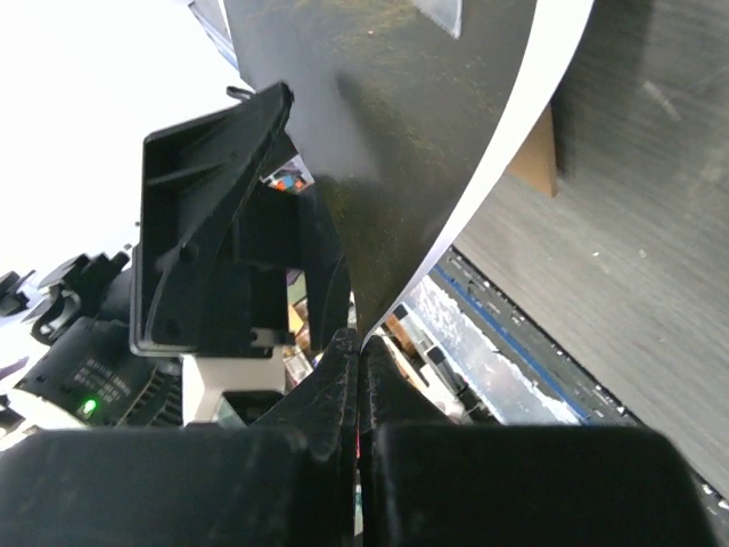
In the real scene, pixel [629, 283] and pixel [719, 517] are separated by 14.6 cm, point to point.
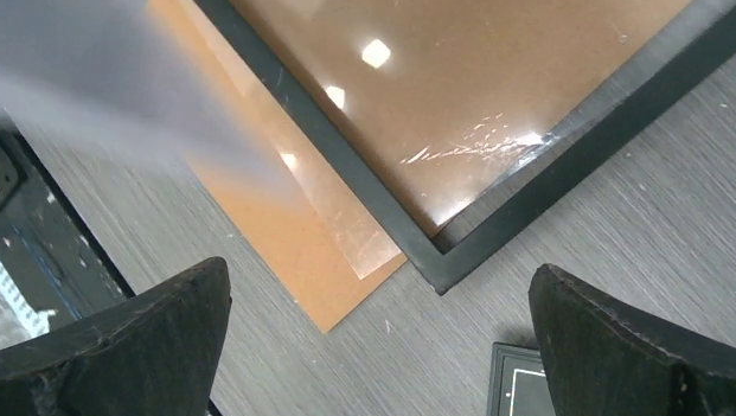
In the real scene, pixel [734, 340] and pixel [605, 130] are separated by 14.8 cm, point to point.
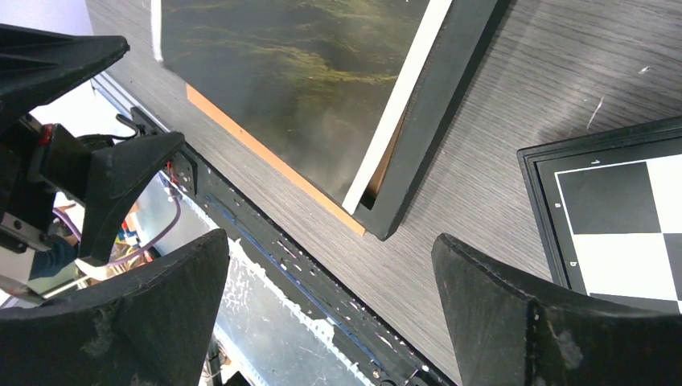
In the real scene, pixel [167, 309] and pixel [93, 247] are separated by 20.1 cm, point to point.
